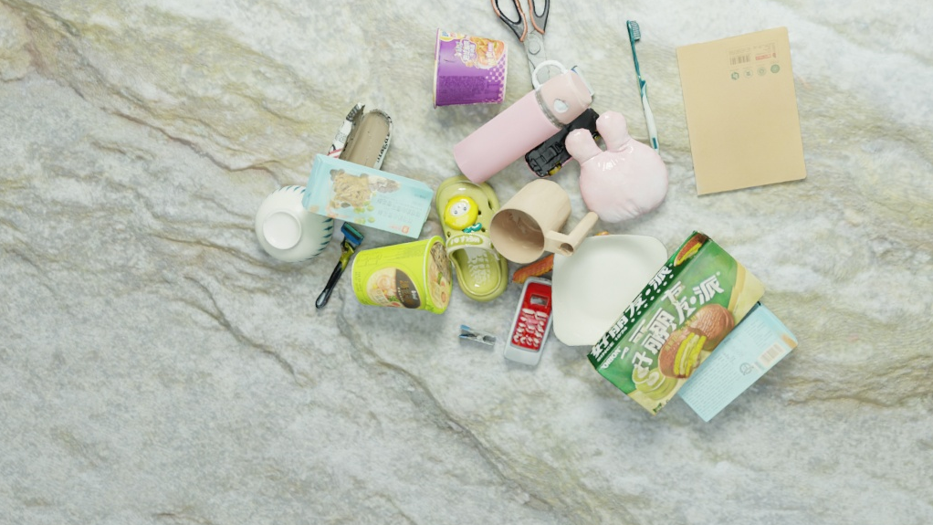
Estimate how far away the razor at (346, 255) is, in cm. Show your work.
Edges: (350, 223), (319, 309)
True size parallel to the image plane: about 13.8 cm
Apparent size = sqrt((350 - 319)^2 + (309 - 223)^2) = 91 px
Focal length: about 840 px
Distance = focal length * true size / apparent size = 840 * 13.8 / 91 = 127.4 cm
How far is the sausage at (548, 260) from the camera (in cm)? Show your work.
Edges: (511, 279), (609, 234)
True size parallel to the image plane: about 15.5 cm
Apparent size = sqrt((609 - 511)^2 + (279 - 234)^2) = 108 px
Distance = focal length * true size / apparent size = 840 * 15.5 / 108 = 120.6 cm
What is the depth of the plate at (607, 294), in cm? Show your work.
Edges: (650, 236), (561, 342)
True size parallel to the image plane: about 19.6 cm
Apparent size = sqrt((650 - 561)^2 + (342 - 236)^2) = 138 px
Distance = focal length * true size / apparent size = 840 * 19.6 / 138 = 119.3 cm
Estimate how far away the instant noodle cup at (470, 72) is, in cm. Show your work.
Edges: (467, 35), (467, 104)
True size parallel to the image plane: about 9.5 cm
Apparent size = 104 - 35 = 69 px
Distance = focal length * true size / apparent size = 840 * 9.5 / 69 = 115.7 cm
